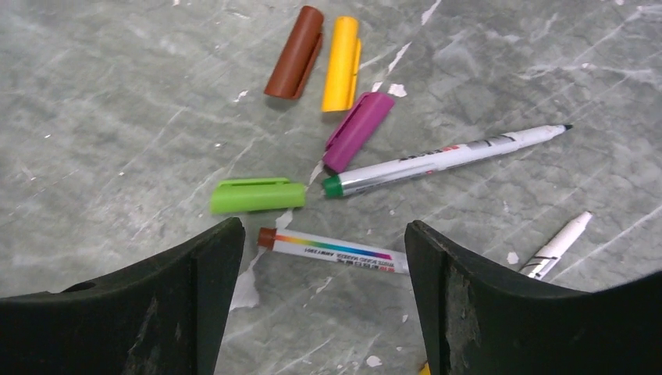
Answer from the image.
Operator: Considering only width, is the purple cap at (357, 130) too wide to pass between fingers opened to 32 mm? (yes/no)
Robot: no
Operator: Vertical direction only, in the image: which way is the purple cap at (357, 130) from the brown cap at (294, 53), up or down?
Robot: down
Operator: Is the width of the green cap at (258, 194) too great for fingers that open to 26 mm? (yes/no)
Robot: no
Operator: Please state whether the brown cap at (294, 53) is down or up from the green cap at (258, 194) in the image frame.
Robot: up
